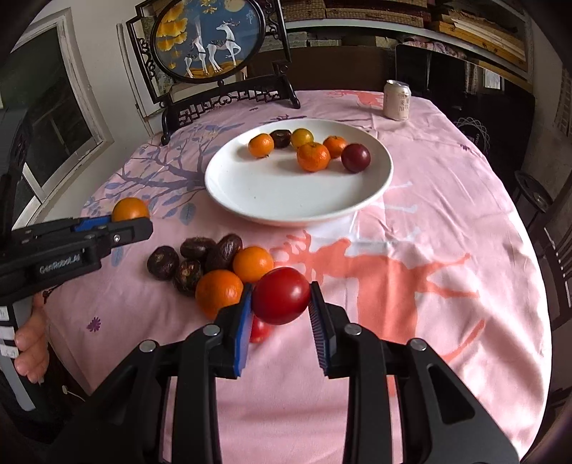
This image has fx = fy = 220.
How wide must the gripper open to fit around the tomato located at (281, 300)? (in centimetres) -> 3.2 cm
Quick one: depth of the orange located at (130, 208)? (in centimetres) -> 14.5 cm
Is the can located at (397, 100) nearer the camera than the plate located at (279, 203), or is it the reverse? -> The plate
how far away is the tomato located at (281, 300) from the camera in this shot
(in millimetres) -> 103 mm
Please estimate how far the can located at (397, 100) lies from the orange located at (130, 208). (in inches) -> 20.4 in
